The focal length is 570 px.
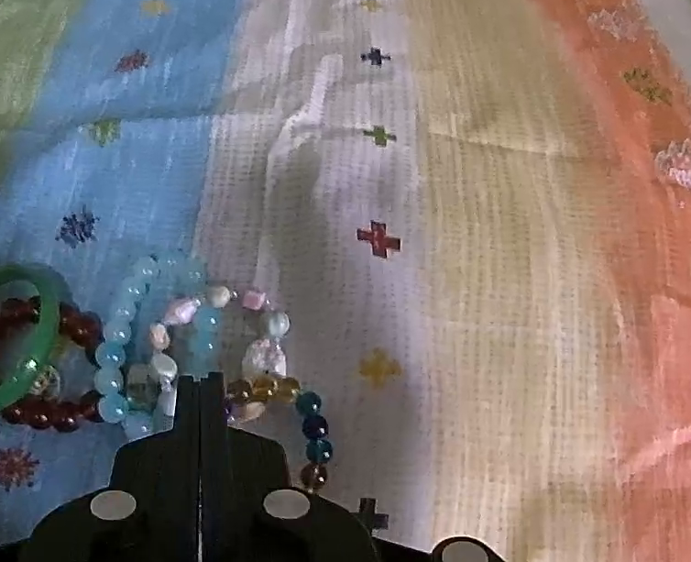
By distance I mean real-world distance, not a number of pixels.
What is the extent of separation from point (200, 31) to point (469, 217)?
0.632 feet

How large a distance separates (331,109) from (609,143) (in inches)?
6.17

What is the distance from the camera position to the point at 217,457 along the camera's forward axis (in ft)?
0.297

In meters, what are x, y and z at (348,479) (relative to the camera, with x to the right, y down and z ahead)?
(0.004, 0.073, 0.200)

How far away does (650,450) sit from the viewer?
0.216m

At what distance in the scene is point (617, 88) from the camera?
1.014 feet

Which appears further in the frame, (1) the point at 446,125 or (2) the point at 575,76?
(2) the point at 575,76

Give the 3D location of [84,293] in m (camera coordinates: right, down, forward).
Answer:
(-0.115, 0.006, 0.230)

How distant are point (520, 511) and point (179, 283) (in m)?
0.170

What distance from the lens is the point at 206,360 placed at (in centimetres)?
21.7

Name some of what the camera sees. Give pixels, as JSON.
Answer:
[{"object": "dark red bead bracelet", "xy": [61, 369]}, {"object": "green bangle", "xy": [2, 346]}]

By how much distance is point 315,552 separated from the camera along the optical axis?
0.073m

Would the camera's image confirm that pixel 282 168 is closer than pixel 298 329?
No

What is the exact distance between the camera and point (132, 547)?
71mm

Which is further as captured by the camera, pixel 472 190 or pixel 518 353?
pixel 472 190

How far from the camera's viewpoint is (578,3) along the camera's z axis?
35.4cm

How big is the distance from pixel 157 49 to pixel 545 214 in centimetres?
23.4

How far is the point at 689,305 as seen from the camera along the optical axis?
0.802 feet
